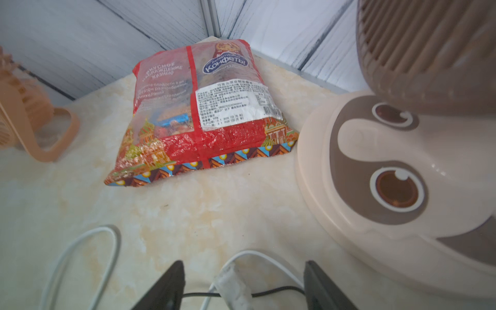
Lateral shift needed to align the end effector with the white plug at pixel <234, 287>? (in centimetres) left: 1.0 cm
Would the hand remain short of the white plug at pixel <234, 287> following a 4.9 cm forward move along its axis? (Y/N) N
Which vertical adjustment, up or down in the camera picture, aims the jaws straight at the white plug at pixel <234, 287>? down
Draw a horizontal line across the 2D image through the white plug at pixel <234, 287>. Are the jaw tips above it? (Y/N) Y
